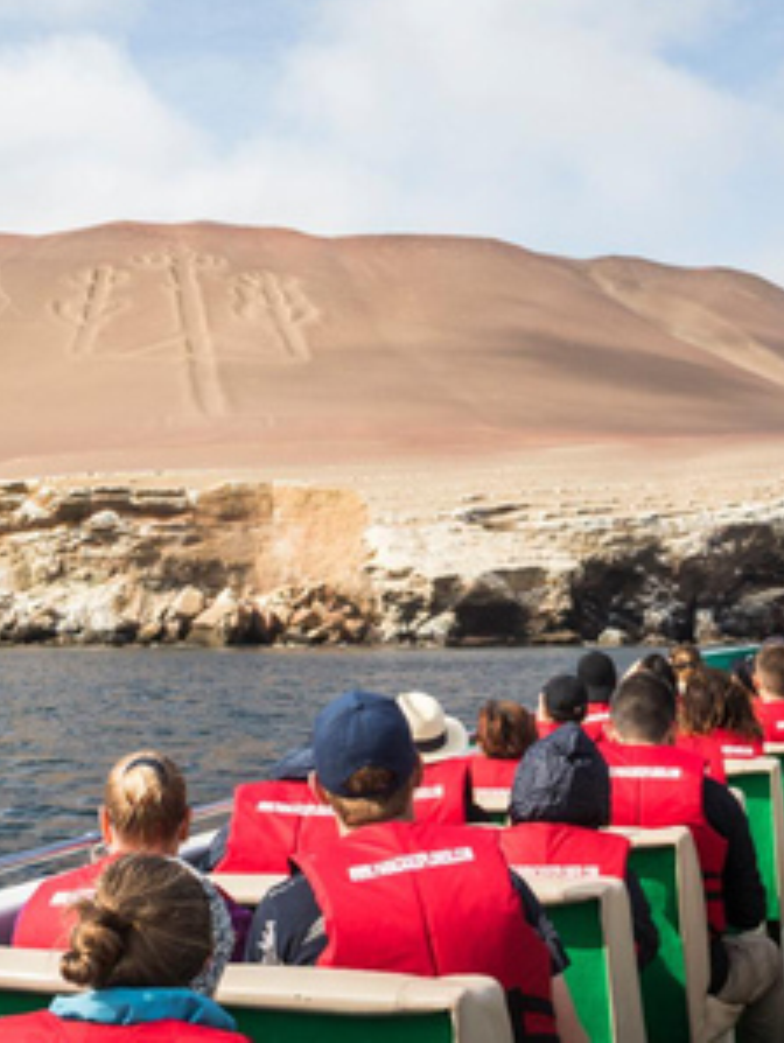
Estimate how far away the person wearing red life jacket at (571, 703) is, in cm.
680.9
